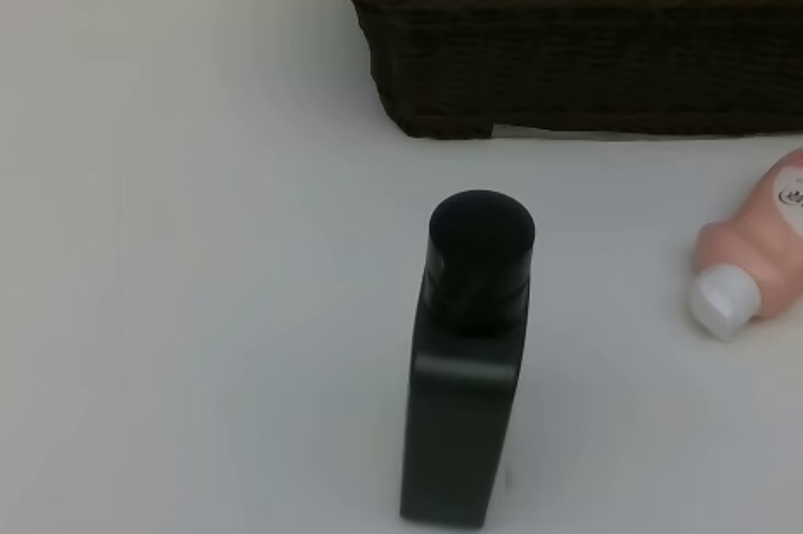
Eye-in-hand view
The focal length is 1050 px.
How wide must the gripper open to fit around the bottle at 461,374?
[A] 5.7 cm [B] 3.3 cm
B
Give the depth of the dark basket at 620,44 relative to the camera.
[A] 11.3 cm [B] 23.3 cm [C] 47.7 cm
C
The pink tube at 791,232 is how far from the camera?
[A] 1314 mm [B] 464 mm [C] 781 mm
B
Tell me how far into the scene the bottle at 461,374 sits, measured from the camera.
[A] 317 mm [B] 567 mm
A
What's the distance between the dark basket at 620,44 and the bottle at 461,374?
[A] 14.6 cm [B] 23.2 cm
B
